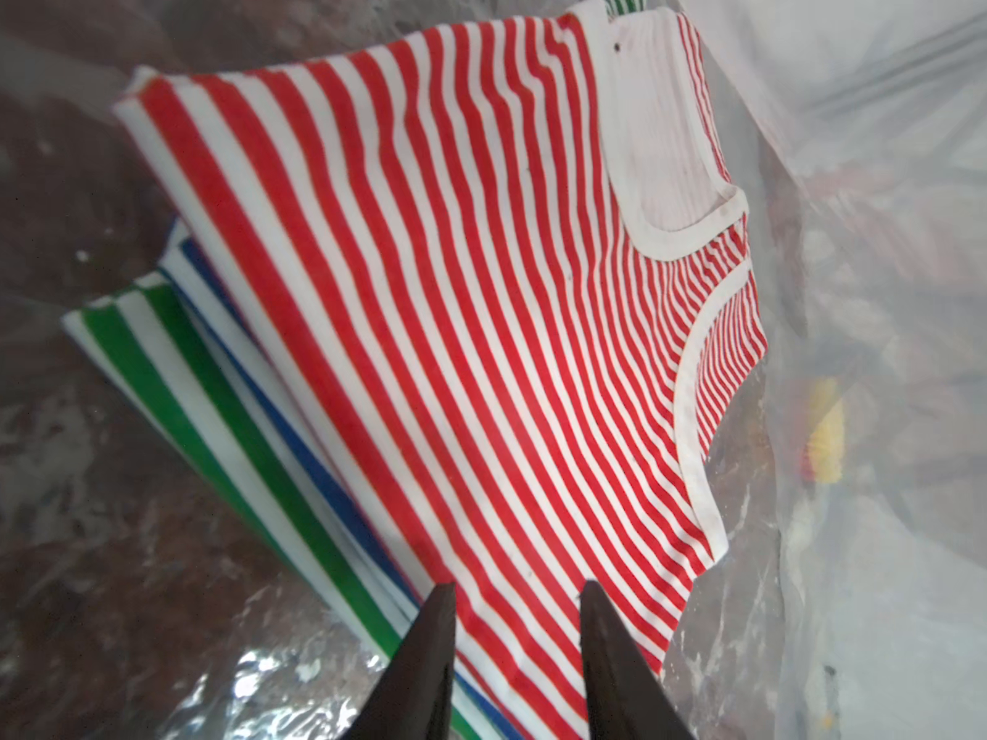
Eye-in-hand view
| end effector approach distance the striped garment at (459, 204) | 7.0 cm |
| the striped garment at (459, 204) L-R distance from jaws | 1.7 cm left |
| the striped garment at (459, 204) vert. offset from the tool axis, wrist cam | 7.3 cm up |
